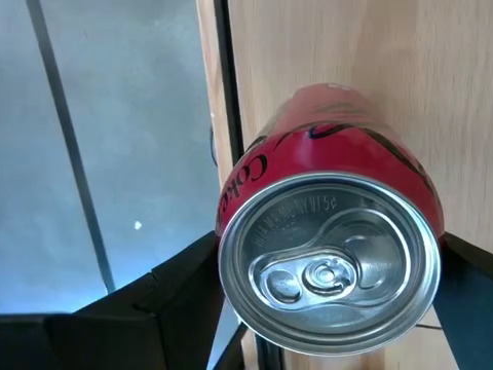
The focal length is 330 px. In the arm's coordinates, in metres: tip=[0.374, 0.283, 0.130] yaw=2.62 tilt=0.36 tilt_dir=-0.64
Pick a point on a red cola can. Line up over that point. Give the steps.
Red cola can: at (330, 256)
Spot straight below the gripper: (325, 246)
Error right in the image ≈ 0.008 m
Error up in the image ≈ 0.012 m, after correcting for the viewing angle (in raw pixels, the point is below the landing spot)
Image right, in the arm's axes = (cos(yaw), sin(yaw)) = (cos(2.62), sin(2.62)) = (-0.867, 0.498)
Image up, in the arm's axes = (-sin(yaw), cos(yaw)) = (-0.498, -0.867)
Move = error right × image right + error up × image up = 0.008 × (-0.867, 0.498) + 0.012 × (-0.498, -0.867) = (-0.013, -0.006) m
Target = tip + move = (0.374, 0.283) + (-0.013, -0.006) = (0.361, 0.277) m
Distance to move = √((-0.013)² + (-0.006)²) = 0.014 m
Lined up before moving (within 0.02 m)? 0.014 < 0.02, so yes
